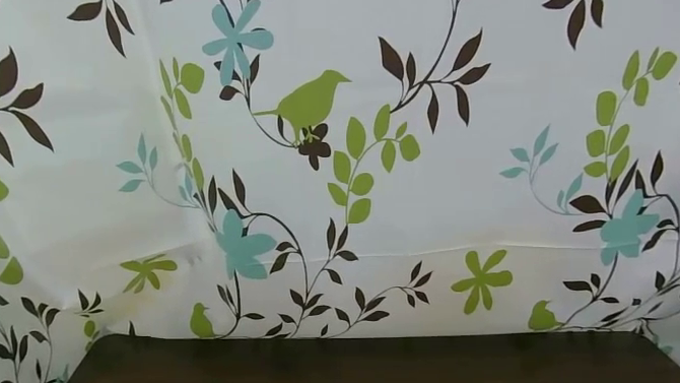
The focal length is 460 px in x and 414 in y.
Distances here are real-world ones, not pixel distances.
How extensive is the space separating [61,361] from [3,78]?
0.48m

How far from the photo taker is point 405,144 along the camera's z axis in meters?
0.61

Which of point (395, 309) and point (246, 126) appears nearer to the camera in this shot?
point (246, 126)

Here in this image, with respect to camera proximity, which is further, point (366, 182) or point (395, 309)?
point (395, 309)

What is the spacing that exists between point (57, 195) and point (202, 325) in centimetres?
34.1

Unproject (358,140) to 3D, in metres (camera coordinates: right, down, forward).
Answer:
(0.023, -0.070, 0.597)

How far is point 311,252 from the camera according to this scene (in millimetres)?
657

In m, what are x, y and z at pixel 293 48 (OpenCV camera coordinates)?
(-0.054, -0.177, 0.539)

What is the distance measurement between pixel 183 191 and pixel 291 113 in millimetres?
219

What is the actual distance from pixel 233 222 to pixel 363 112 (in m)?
0.23

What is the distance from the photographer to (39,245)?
54.2cm

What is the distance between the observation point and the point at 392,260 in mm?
689

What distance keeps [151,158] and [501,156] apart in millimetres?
466

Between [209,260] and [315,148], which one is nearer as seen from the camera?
[315,148]

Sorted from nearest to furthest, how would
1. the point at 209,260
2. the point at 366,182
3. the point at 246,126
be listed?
the point at 246,126 → the point at 366,182 → the point at 209,260

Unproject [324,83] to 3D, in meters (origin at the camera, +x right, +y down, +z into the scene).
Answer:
(-0.019, -0.140, 0.563)

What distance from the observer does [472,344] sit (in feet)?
2.83

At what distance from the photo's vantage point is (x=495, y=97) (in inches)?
24.03

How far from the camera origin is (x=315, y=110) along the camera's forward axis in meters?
0.58

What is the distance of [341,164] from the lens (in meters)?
0.61

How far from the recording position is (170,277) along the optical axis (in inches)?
29.29

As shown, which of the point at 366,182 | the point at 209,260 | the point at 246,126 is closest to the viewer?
the point at 246,126

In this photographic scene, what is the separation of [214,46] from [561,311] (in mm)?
709
